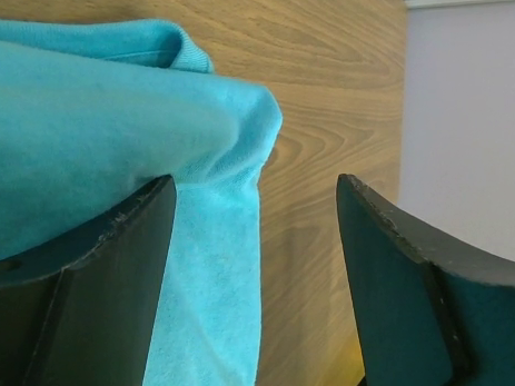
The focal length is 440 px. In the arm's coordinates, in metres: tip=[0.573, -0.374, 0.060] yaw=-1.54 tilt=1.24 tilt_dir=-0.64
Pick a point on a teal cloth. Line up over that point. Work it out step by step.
Teal cloth: at (36, 124)
Going straight down, the gripper lands at: (202, 176)
Offset right in the image ≈ -0.062 m
Offset up in the image ≈ 0.021 m
Image right, in the arm's axes = (cos(yaw), sin(yaw)) = (cos(-1.54), sin(-1.54)) = (0.031, -1.000)
Image up, in the arm's axes = (-sin(yaw), cos(yaw)) = (1.000, 0.031)
Move = offset right × image right + offset up × image up = -0.062 × (0.031, -1.000) + 0.021 × (1.000, 0.031) = (0.019, 0.063) m
New position = tip + move = (0.573, -0.374) + (0.019, 0.063) = (0.592, -0.311) m
Length of the move = √(0.019² + 0.063²) = 0.066 m
Lined up already (within 0.02 m)? 0.066 ≥ 0.02, so no
